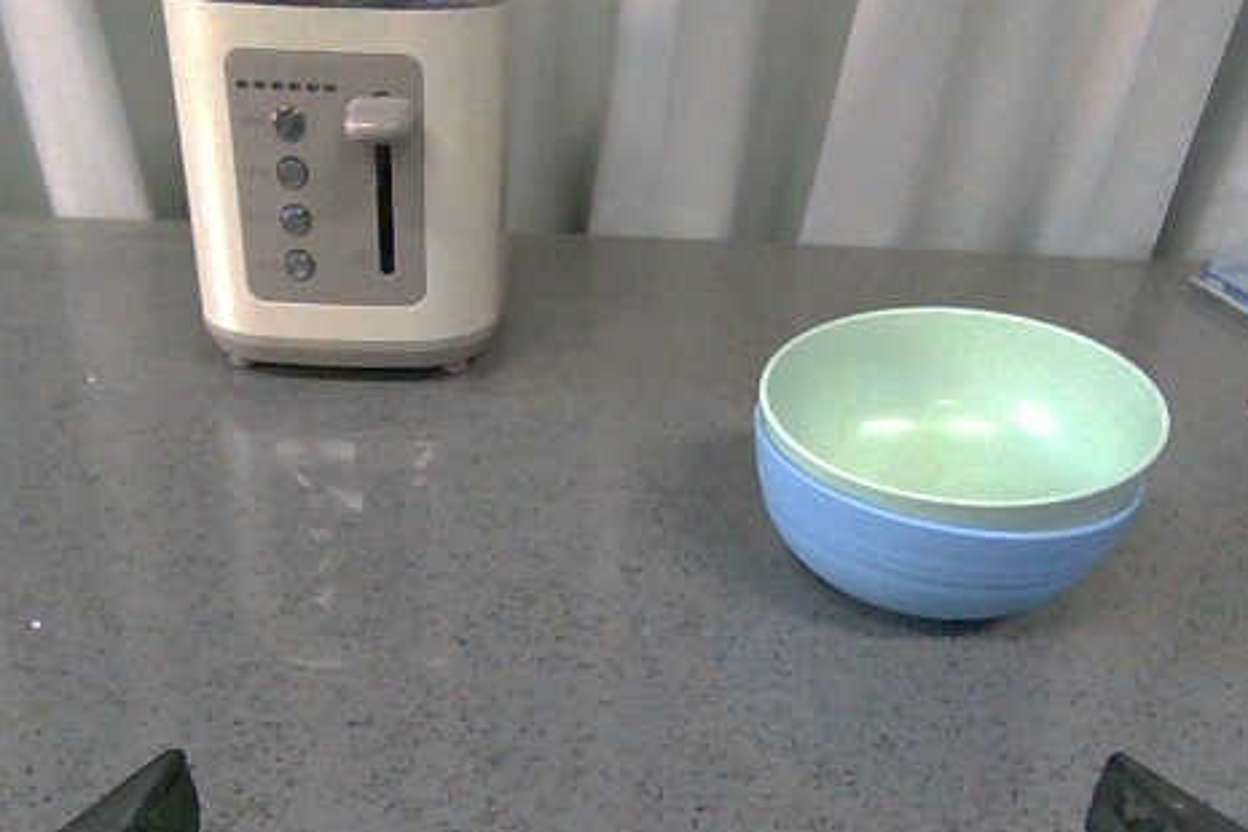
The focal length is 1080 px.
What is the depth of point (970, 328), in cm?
42.2
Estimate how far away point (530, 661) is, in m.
0.357
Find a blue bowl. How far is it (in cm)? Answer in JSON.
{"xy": [895, 562], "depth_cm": 35.2}
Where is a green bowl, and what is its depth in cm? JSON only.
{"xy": [967, 417], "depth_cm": 43.7}
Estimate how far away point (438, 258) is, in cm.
50.0
